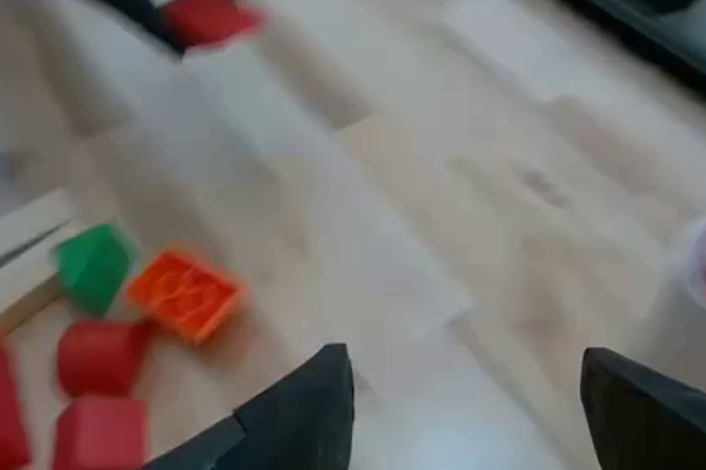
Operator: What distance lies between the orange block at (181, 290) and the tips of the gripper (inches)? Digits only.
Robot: 7.7
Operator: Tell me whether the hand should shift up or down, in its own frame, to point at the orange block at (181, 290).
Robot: down
